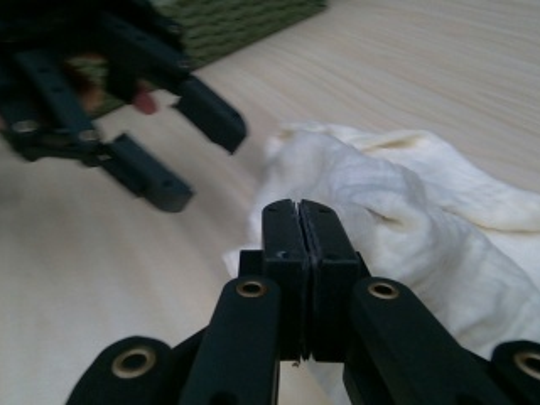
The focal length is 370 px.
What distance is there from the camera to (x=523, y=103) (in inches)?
10.83

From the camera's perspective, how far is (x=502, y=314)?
0.151 meters

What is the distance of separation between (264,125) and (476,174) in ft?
0.520

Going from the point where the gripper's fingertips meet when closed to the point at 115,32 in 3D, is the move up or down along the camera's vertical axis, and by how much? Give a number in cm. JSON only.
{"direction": "up", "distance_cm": 8.6}

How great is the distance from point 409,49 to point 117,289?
32.1cm

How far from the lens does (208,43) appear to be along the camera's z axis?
374mm

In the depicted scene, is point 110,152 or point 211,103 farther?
point 211,103

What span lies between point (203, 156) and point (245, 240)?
9.2cm

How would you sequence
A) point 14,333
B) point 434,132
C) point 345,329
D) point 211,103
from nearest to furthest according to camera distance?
point 345,329 → point 211,103 → point 14,333 → point 434,132

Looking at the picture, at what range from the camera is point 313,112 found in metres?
0.305

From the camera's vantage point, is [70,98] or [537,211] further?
[537,211]

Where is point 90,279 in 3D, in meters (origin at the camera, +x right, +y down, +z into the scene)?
(-0.115, 0.049, 0.230)

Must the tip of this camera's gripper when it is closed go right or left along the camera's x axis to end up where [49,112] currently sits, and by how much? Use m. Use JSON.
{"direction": "left", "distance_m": 0.094}

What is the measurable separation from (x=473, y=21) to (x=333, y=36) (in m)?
0.134

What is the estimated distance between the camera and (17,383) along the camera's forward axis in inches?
7.62

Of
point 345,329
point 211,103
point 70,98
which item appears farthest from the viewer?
point 211,103

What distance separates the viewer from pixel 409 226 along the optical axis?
0.117 m

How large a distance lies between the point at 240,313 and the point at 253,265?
2.3 cm

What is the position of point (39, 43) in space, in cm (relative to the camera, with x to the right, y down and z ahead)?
(-9.9, -6.9, 15.4)

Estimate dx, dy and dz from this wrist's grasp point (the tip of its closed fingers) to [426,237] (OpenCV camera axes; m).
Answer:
(0.043, 0.004, 0.003)

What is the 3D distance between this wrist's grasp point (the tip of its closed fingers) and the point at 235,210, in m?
0.139

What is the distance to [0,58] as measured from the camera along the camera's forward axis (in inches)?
5.61

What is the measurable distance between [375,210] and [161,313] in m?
0.142

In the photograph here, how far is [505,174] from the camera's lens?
0.236 m

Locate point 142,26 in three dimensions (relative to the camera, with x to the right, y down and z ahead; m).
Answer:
(-0.064, -0.089, 0.182)

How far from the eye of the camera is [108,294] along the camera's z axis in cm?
22.1

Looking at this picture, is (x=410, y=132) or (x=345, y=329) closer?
(x=345, y=329)
